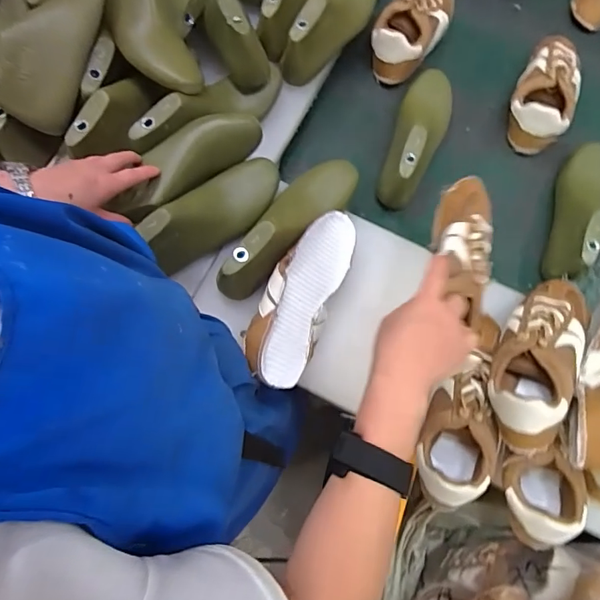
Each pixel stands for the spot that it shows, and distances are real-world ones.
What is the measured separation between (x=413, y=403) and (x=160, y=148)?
1.405ft

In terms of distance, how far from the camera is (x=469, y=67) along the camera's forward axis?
0.76 meters

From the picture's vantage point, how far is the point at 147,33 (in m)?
0.56

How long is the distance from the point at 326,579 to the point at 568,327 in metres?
0.41

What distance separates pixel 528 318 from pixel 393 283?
168mm

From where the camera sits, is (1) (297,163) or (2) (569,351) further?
(1) (297,163)

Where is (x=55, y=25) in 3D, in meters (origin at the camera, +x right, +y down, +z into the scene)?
(-0.288, -0.323, 0.536)

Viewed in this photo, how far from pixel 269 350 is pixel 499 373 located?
268 mm

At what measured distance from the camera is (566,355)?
0.51m

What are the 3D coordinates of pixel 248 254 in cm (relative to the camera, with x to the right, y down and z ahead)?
(-6.0, -5.2, 52.6)

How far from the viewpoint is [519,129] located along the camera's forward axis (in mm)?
718

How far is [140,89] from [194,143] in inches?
4.58

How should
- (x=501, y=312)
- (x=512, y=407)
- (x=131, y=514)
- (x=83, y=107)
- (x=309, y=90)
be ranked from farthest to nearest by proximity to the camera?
(x=309, y=90), (x=501, y=312), (x=83, y=107), (x=512, y=407), (x=131, y=514)

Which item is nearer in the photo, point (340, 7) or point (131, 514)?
point (131, 514)

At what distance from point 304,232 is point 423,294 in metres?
0.21

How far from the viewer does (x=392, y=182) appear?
656mm

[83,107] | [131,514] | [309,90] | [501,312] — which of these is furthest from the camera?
[309,90]

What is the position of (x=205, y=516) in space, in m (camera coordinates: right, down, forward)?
(-0.060, 0.136, 0.287)

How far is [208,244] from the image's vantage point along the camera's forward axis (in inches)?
23.49

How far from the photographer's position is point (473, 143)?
2.489ft

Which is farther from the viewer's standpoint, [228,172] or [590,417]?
[228,172]

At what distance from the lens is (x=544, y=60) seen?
2.396ft

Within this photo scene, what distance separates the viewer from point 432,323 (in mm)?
386
